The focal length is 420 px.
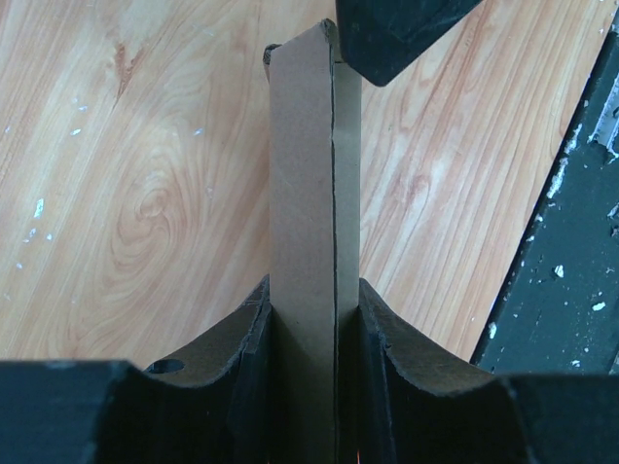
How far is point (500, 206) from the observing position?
200mm

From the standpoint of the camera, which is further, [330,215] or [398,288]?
[398,288]

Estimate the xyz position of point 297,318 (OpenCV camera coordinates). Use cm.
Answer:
(-0.3, 2.1, 10.3)

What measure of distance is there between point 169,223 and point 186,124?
4.6 cm

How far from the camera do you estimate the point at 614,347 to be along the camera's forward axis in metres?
0.20

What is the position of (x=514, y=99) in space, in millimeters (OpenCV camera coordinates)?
(99, -64, 200)

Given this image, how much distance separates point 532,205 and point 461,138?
4.8 cm

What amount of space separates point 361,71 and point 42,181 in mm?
166

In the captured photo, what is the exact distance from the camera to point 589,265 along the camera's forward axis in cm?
20.0

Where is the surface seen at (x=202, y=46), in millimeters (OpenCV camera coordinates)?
(-48, -85, 193)

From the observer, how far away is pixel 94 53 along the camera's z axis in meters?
0.19

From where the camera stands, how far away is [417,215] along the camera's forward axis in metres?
0.20

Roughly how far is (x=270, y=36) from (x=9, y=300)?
167mm

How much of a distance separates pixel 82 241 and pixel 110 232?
0.52 inches

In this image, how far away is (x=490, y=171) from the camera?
0.20 meters

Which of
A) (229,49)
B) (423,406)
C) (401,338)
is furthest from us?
(229,49)

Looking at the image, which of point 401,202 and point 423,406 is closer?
point 423,406

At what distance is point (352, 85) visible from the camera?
10.6 cm

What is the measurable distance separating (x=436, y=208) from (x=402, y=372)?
0.14 meters

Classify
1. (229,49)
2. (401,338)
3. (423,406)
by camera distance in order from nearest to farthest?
(423,406)
(401,338)
(229,49)

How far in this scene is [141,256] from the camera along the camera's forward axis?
0.19 meters

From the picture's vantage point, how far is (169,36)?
0.19 metres

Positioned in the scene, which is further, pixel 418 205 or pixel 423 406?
pixel 418 205
